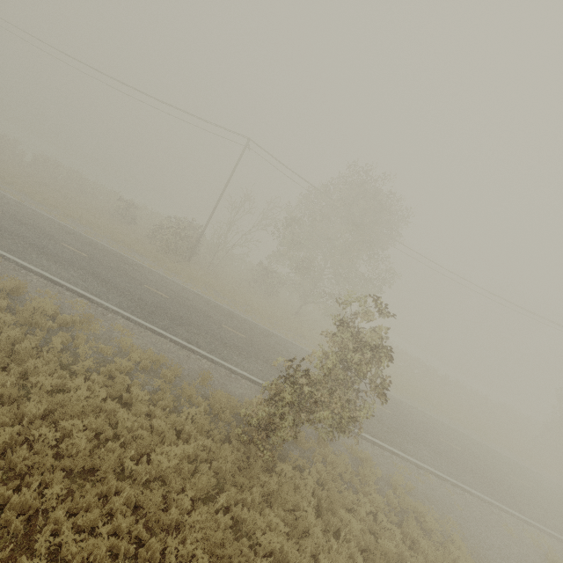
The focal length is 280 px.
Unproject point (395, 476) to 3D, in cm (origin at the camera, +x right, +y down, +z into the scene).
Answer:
(481, 822, 1188)

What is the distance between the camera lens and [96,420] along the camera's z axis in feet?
23.3

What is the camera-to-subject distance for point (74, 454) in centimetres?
641

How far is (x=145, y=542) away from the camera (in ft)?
18.8

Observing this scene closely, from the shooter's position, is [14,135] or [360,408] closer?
[360,408]

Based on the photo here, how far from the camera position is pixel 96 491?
571cm

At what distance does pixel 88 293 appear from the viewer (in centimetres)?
1257

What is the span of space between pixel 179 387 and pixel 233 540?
16.0ft

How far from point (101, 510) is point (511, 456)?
28437 mm

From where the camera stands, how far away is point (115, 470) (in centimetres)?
638

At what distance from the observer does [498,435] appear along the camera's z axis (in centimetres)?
2353

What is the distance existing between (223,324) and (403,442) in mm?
11494

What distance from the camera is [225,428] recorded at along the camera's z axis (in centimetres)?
953

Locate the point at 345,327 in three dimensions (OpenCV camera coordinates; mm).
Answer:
(2167, 1569, 9562)

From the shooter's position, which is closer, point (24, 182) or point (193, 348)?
point (193, 348)

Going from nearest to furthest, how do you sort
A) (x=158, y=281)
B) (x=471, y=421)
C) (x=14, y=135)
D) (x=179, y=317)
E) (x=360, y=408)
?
(x=360, y=408) < (x=179, y=317) < (x=158, y=281) < (x=471, y=421) < (x=14, y=135)

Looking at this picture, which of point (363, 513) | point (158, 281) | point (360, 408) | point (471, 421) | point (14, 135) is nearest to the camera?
point (363, 513)

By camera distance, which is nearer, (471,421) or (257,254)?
(471,421)

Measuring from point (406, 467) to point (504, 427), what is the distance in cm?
2333
